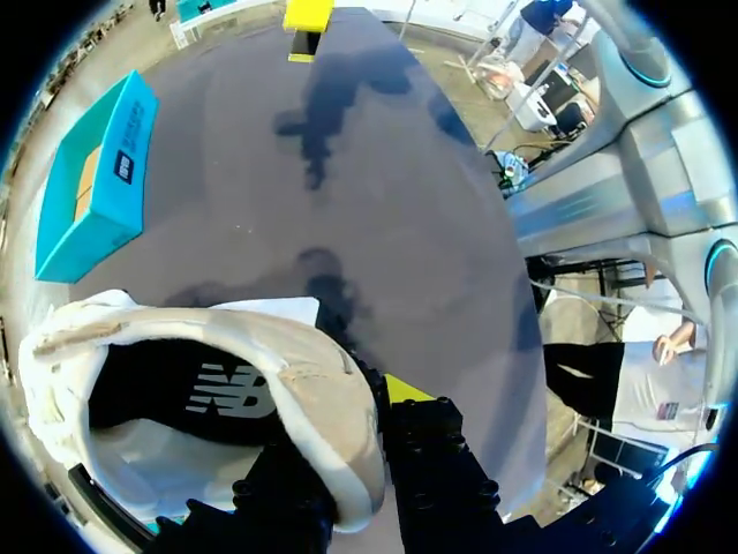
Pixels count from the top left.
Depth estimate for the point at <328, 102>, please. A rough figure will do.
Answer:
approximately 35 centimetres
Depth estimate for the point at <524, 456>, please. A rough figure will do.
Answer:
approximately 38 centimetres
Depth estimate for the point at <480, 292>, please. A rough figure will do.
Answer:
approximately 37 centimetres
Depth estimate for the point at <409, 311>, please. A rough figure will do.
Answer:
approximately 35 centimetres
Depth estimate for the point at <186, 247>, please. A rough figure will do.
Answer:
approximately 30 centimetres
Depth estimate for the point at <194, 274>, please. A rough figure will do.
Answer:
approximately 30 centimetres
